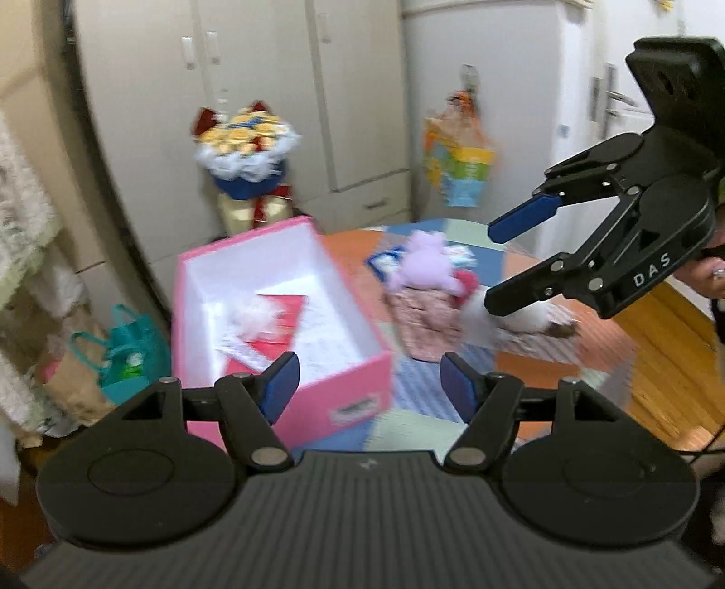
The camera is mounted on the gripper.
### Is the flower bouquet at (244, 153) or the purple plush toy at (423, 263) the nearer one?
the purple plush toy

### Is the open pink box at (354, 376) or point (431, 365) the nearer one?
the open pink box at (354, 376)

### Is point (587, 282) or the patchwork-covered round table at (421, 399) the nearer one?
point (587, 282)

### Is point (116, 169) or point (381, 218) the nearer one?
point (116, 169)

### Is point (543, 40) or point (122, 396) the nearer one?
point (543, 40)

### How far into the scene is point (396, 547), counting from the camera?
approx. 3.6 cm

### Quick check: how far is the purple plush toy at (423, 263) from the open pink box at (354, 376)?
approx. 22.5 cm

### How far is the patchwork-covered round table at (421, 399) away from the flower bouquet at (244, 153)?
approx. 64.8 cm

